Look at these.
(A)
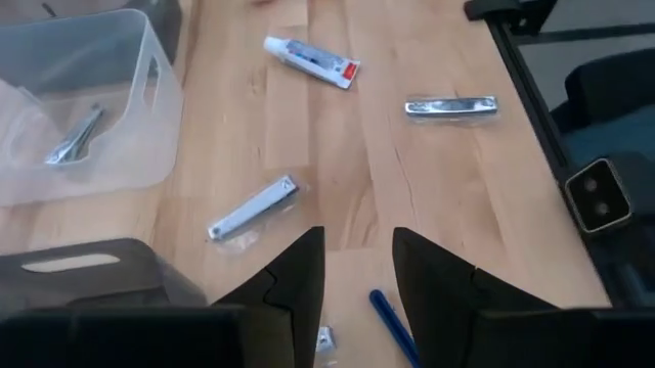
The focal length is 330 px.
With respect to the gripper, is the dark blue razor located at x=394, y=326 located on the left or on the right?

Right

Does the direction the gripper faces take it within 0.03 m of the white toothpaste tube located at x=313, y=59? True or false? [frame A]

False

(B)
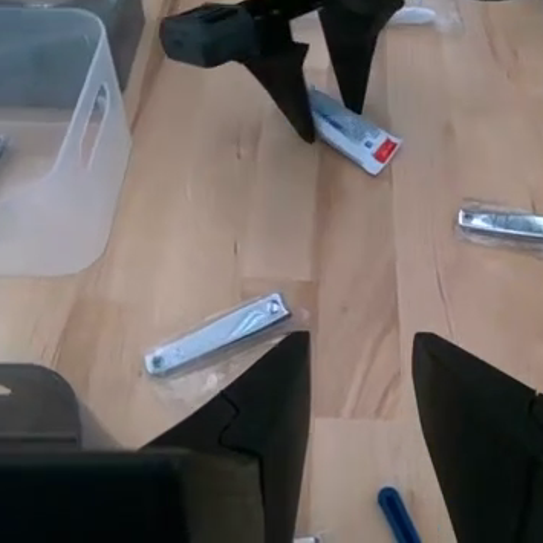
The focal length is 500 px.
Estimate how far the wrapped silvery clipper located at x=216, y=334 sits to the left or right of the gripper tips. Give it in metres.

Left by 0.066 m

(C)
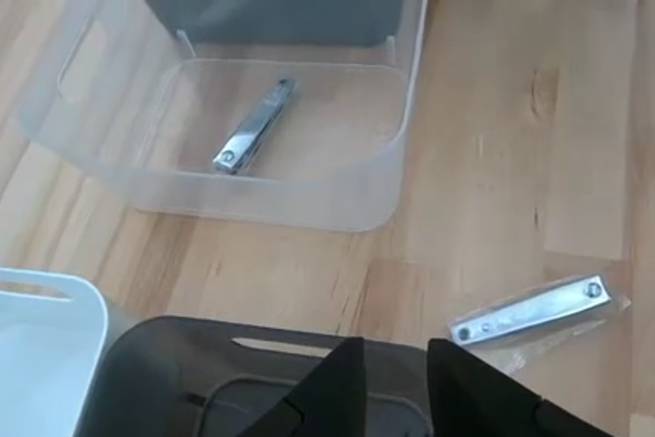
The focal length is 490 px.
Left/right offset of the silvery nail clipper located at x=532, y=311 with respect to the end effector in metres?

Right by 0.080 m

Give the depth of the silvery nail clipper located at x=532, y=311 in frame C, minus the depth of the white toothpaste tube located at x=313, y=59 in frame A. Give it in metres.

-0.089 m

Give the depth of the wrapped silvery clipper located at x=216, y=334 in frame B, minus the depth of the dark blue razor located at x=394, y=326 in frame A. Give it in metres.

0.040 m

